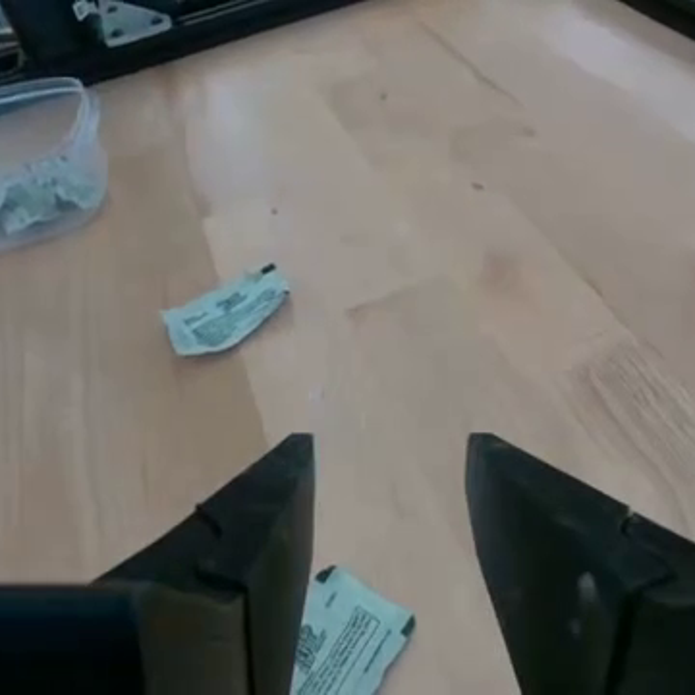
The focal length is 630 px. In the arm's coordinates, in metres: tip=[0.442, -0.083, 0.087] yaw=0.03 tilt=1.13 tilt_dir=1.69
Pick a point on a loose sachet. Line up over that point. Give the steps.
Loose sachet: pixel (348, 634)
Where the gripper would land: (427, 644)
Error right in the picture ~ -0.022 m
Error up in the picture ~ 0.003 m
Picture right, in the arm's axes = (cos(yaw), sin(yaw)) = (cos(0.03), sin(0.03)) = (1.000, 0.030)
Picture up, in the arm's axes = (-sin(yaw), cos(yaw)) = (-0.030, 1.000)
Move = error right * picture right + error up * picture up = -0.022 * (1.000, 0.030) + 0.003 * (-0.030, 1.000) = (-0.022, 0.002) m
Goal = tip + move = (0.442, -0.083) + (-0.022, 0.002) = (0.420, -0.081) m
Length of the move = sqrt((-0.022)**2 + 0.002**2) = 0.022 m
Already lined up (within 0.02 m)? 0.022 >= 0.02, so no
